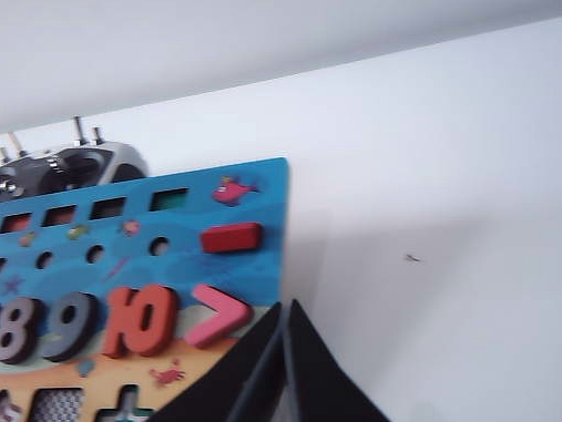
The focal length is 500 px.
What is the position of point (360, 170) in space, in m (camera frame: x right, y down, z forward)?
(0.061, -0.032, 0.385)

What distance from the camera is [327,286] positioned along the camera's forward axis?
304 millimetres

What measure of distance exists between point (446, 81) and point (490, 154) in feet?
0.40

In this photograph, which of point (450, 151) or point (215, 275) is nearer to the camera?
point (215, 275)

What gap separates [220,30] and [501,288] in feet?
1.44

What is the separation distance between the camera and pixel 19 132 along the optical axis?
702 mm

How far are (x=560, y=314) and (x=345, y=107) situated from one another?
11.19 inches

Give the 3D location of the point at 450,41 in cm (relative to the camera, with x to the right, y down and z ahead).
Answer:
(17.0, -17.0, 50.3)

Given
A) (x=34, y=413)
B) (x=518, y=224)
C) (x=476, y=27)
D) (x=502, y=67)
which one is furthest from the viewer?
(x=476, y=27)

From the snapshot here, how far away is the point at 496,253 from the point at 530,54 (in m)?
0.24

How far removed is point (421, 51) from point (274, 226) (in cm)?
31.3

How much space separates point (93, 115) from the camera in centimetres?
66.8

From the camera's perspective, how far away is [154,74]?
63.1cm

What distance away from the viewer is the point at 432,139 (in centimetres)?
38.7

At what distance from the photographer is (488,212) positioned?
12.12 inches

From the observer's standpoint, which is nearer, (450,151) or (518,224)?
(518,224)

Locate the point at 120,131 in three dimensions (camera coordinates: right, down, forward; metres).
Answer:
(-0.183, -0.091, 0.595)

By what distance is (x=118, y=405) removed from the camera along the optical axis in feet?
0.81

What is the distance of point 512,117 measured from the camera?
14.74 inches

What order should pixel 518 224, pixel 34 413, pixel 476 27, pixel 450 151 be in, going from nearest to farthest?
pixel 34 413 < pixel 518 224 < pixel 450 151 < pixel 476 27

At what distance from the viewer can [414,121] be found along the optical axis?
0.41 meters

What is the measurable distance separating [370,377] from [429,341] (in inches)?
1.39

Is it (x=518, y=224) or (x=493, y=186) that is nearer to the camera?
(x=518, y=224)
